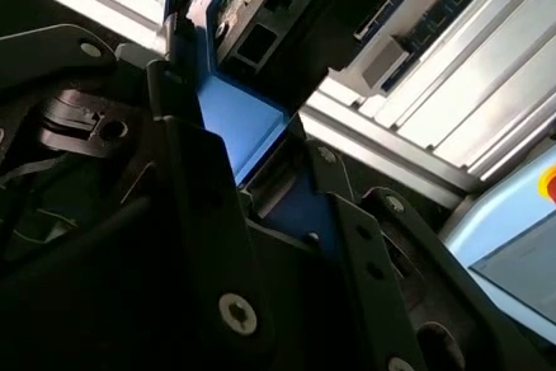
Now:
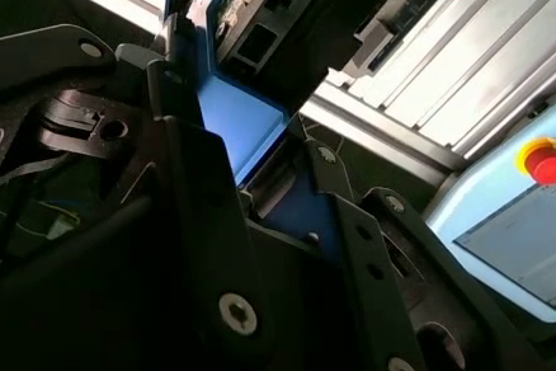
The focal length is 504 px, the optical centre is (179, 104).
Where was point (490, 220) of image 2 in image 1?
[508, 246]
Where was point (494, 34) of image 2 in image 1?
[515, 52]
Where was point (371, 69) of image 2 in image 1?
[384, 89]
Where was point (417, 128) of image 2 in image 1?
[431, 149]
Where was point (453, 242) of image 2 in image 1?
[468, 268]
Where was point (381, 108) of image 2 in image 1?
[393, 128]
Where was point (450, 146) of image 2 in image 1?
[465, 168]
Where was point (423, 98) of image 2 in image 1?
[437, 118]
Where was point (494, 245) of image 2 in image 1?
[512, 272]
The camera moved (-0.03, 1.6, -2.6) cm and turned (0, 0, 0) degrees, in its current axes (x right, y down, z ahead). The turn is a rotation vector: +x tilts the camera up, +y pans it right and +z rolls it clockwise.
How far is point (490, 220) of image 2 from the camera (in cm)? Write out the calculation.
Match in image 1: (508, 246)
Lens distortion: small
With the camera's turn undone = (508, 246) rotated by (0, 0, 0) degrees = (508, 246)
Shift in y = 246 - 220 = 26 px
Pixels from centre = 246 - 104 = 142 px
Depth = (focal length · move down - pixels from centre · move ahead) / shift = (504 · 1.6 - 142 · (-2.6)) / 26 = (806.4 - (-369.2)) / 26 = 1175.6 / 26 = 45.2 cm
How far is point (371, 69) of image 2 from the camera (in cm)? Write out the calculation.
Match in image 1: (384, 89)
Lens distortion: small
With the camera's turn undone = (384, 89) rotated by (0, 0, 0) degrees = (384, 89)
Shift in y = 89 - 69 = 20 px
Pixels from centre = 89 - 104 = -15 px
Depth = (focal length · move down - pixels from centre · move ahead) / shift = (504 · 1.6 - (-15) · (-2.6)) / 20 = (806.4 - 39) / 20 = 767.4 / 20 = 38.4 cm
